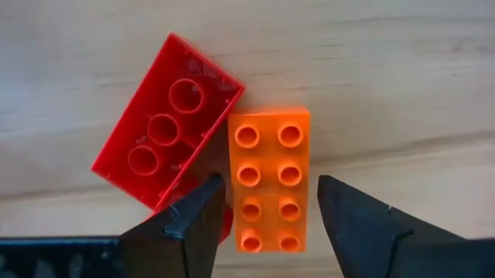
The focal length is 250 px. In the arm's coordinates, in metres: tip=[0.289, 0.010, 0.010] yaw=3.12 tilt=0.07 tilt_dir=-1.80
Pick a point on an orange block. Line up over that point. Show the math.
Orange block: at (268, 133)
Going straight down, the gripper lands at: (272, 185)
Error right in the image: about -0.004 m
Error up in the image: about 0.026 m
Image right, in the arm's axes = (cos(yaw), sin(yaw)) = (cos(3.12), sin(3.12)) = (-1.000, 0.022)
Image up, in the arm's axes = (-sin(yaw), cos(yaw)) = (-0.022, -1.000)
Move = error right * image right + error up * image up = -0.004 * (-1.000, 0.022) + 0.026 * (-0.022, -1.000) = (0.003, -0.026) m
Target = tip + move = (0.289, 0.010) + (0.003, -0.026) = (0.292, -0.016) m
Length of the move = sqrt(0.003^2 + (-0.026)^2) = 0.026 m
Lined up to begin with (within 0.02 m)? 0.026 >= 0.02, so no
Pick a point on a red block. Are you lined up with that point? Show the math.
Red block: at (184, 100)
Going straight down, the gripper lands at: (272, 185)
Error right in the image: about -0.036 m
Error up in the image: about 0.037 m
Image right, in the arm's axes = (cos(yaw), sin(yaw)) = (cos(3.12), sin(3.12)) = (-1.000, 0.022)
Image up, in the arm's axes = (-sin(yaw), cos(yaw)) = (-0.022, -1.000)
Move = error right * image right + error up * image up = -0.036 * (-1.000, 0.022) + 0.037 * (-0.022, -1.000) = (0.035, -0.038) m
Target = tip + move = (0.289, 0.010) + (0.035, -0.038) = (0.324, -0.028) m
Length of the move = sqrt(0.035^2 + (-0.038)^2) = 0.052 m
Lined up (within 0.02 m)? 0.052 >= 0.02, so no
